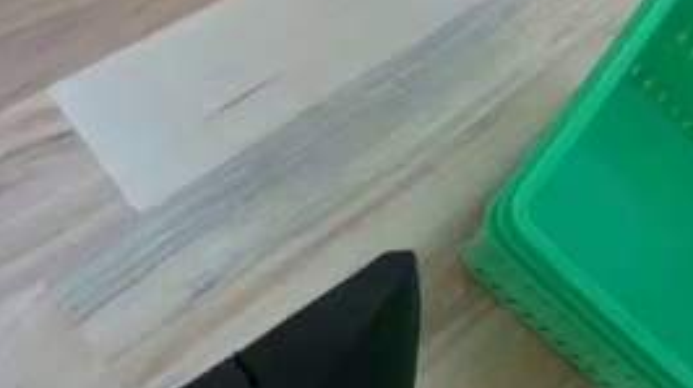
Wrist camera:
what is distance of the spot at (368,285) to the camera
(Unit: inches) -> Depth: 3.7 in.
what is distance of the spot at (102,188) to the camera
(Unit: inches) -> Depth: 9.8 in.
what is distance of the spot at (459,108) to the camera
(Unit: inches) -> Depth: 11.3 in.
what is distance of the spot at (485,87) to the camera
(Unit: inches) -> Depth: 11.5 in.
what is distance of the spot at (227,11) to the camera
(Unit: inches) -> Depth: 10.6 in.
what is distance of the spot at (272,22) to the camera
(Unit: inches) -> Depth: 10.8 in.
